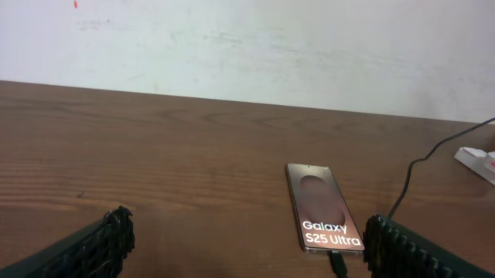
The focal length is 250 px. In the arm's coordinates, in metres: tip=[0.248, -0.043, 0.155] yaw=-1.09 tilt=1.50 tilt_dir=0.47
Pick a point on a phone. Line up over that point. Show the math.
Phone: pixel (329, 232)
Going straight down, the gripper lands: below the image
Offset right in the image ≈ 0.126 m
Offset up in the image ≈ 0.142 m
Image right, in the arm's axes = (cos(yaw), sin(yaw)) = (cos(-1.09), sin(-1.09)) = (0.462, -0.887)
Image up, in the arm's axes = (-sin(yaw), cos(yaw)) = (0.887, 0.462)
Move = offset right * image right + offset up * image up = 0.126 * (0.462, -0.887) + 0.142 * (0.887, 0.462) = (0.184, -0.046) m
Target = tip + move = (0.248, -0.043) + (0.184, -0.046) = (0.432, -0.089) m
Length of the move = sqrt(0.184^2 + (-0.046)^2) = 0.190 m
Lined up before the move (within 0.02 m)? 0.190 >= 0.02, so no
